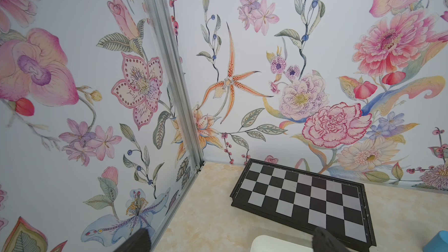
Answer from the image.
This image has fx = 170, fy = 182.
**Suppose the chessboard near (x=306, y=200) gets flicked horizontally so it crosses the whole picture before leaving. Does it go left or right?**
left

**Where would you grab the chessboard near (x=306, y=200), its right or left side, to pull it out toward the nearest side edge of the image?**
right

